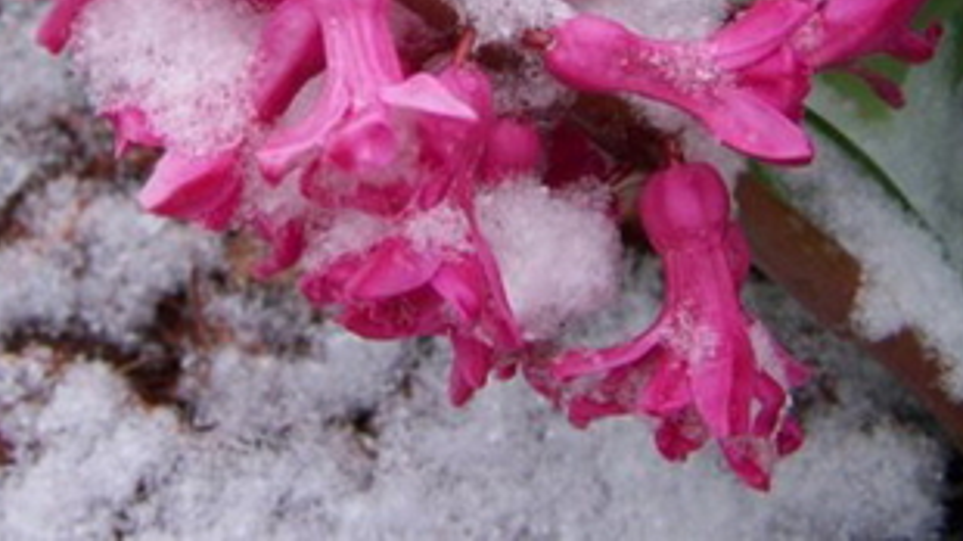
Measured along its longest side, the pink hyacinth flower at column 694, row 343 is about 3.2 cm.
